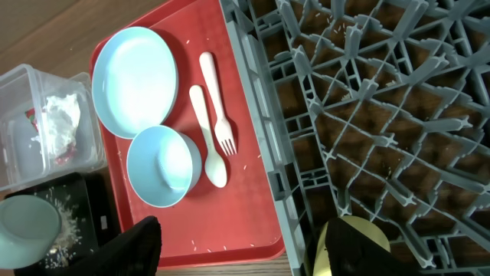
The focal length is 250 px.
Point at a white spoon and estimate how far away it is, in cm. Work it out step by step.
Pixel: (215, 168)
Edges: (198, 85), (219, 187)
Apparent span = √((219 − 198)² + (187 − 85)²) = 104 px
Actual span ≈ 15.6 cm
Distance = focal length × actual span / apparent span = 250 × 15.6 / 104 = 37.5 cm
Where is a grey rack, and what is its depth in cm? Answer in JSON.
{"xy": [375, 152], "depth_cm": 29.4}
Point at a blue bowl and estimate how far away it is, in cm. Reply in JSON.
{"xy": [164, 164], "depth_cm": 40.6}
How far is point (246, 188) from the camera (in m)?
0.357
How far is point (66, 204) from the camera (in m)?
0.500
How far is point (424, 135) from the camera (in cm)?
26.7
